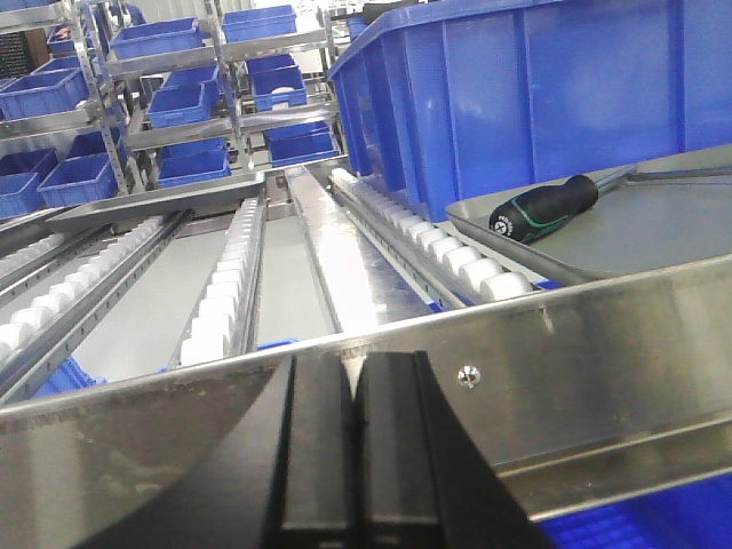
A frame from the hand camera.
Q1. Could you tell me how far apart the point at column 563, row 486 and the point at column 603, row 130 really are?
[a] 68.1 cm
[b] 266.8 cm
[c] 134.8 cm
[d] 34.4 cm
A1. d

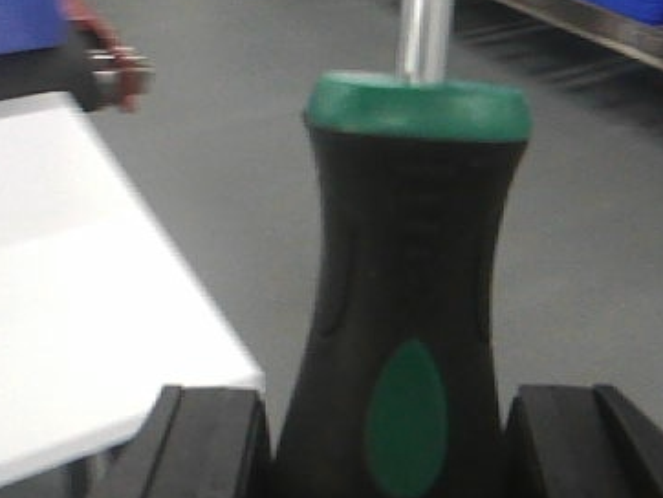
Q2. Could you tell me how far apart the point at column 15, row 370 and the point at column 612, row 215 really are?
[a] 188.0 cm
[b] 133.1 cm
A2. a

